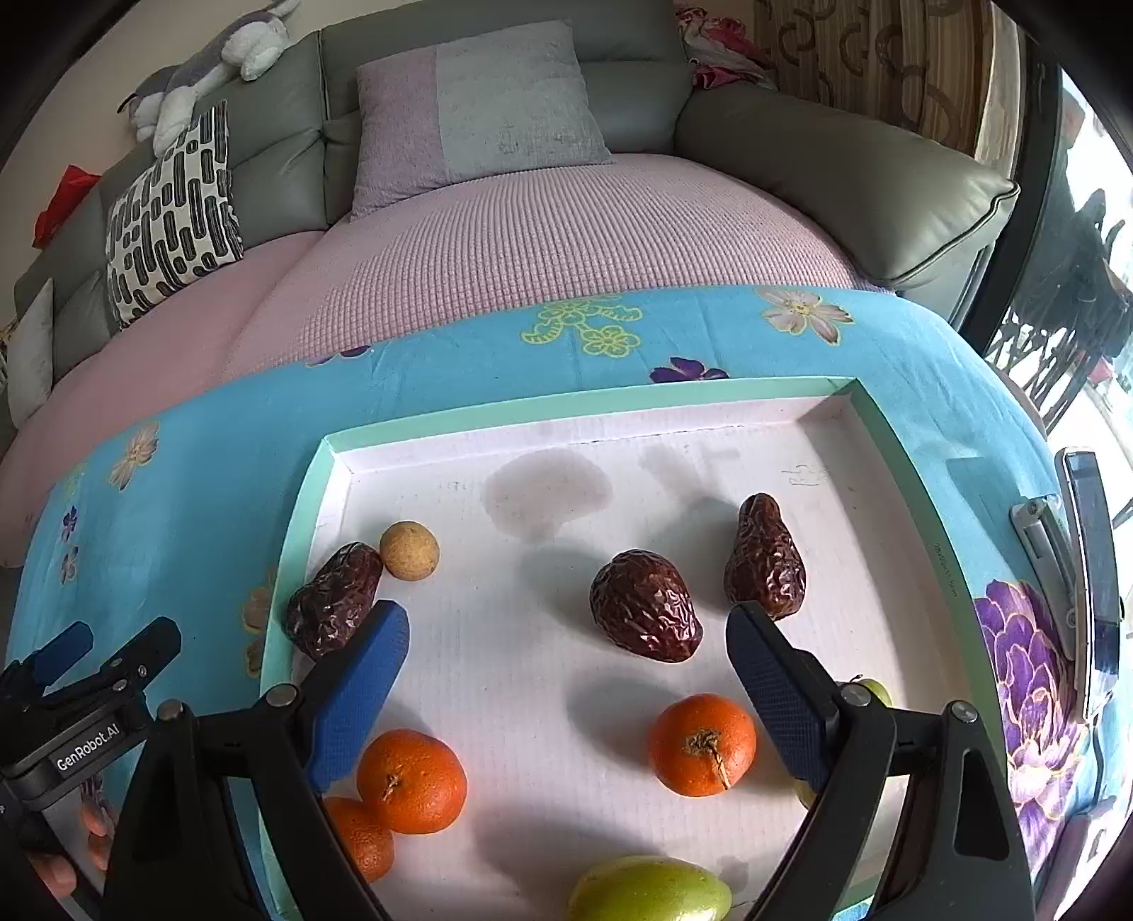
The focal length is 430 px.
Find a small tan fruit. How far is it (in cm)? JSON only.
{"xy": [409, 551], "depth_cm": 16.6}
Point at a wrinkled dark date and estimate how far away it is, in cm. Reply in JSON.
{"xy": [645, 615], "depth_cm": 13.7}
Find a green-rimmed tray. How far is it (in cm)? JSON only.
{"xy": [567, 408], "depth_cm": 20.3}
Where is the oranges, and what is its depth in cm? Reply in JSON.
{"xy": [703, 744], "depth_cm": 10.8}
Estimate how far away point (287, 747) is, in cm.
5.3
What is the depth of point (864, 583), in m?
0.158
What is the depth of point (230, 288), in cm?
48.5
